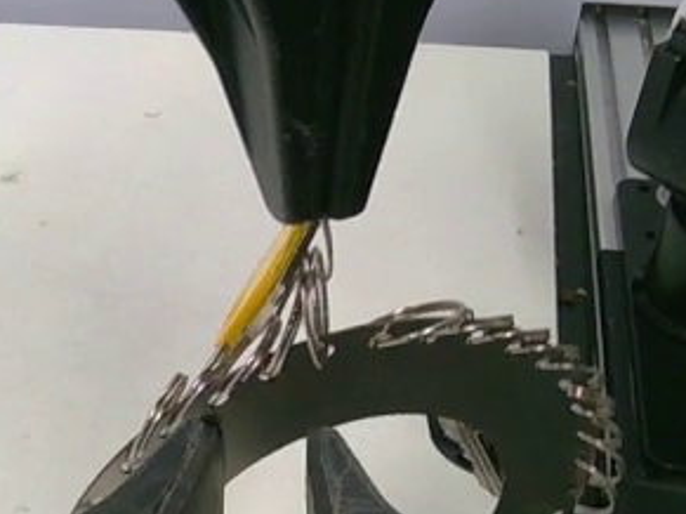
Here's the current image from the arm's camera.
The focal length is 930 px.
Looking through the camera, the spot at (541,142) is about 57.6cm away.
Ranking the spot at (602,168) and the spot at (133,305) by depth, the farther comes out as the spot at (602,168).
Along the camera's viewing axis, the spot at (93,246) is 50.2cm out.
The spot at (649,196) sits 52.1cm from the camera.
Seen from the camera, of the spot at (611,211) and the spot at (533,430) the further one is the spot at (611,211).
The direct distance between the spot at (93,246) and the spot at (602,168) works out to 29.6cm.
The Euclidean distance from the spot at (533,430) to the spot at (133,305) measures 31.5cm.
A string stretched from the spot at (649,196) to the spot at (541,142) would measure 8.2cm.
